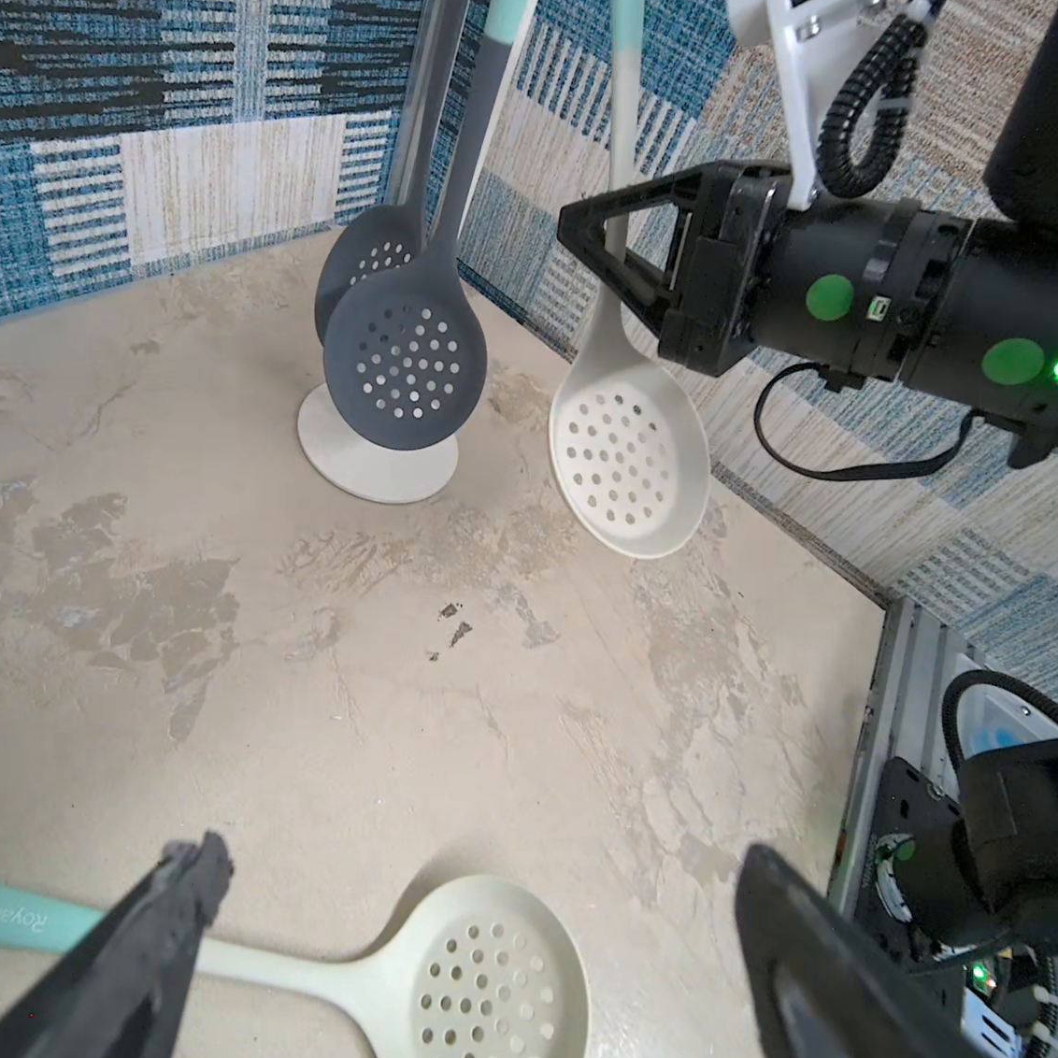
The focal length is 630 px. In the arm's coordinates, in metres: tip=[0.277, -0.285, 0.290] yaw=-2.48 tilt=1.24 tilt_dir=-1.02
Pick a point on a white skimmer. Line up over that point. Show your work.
White skimmer: at (628, 455)
Where the gripper would land: (296, 1054)
Offset right in the picture ≈ 0.107 m
Offset up in the picture ≈ 0.211 m
Picture right, in the arm's axes = (cos(yaw), sin(yaw)) = (cos(-2.48), sin(-2.48)) = (-0.789, -0.614)
Picture up, in the arm's axes = (-sin(yaw), cos(yaw)) = (0.614, -0.789)
Move = offset right × picture right + offset up × picture up = 0.107 × (-0.789, -0.614) + 0.211 × (0.614, -0.789) = (0.045, -0.232) m
New position = tip + move = (0.277, -0.285) + (0.045, -0.232) = (0.322, -0.517) m
Length of the move = √(0.045² + (-0.232)²) = 0.236 m
Lined up before moving (within 0.02 m)? 0.236 ≥ 0.02, so no
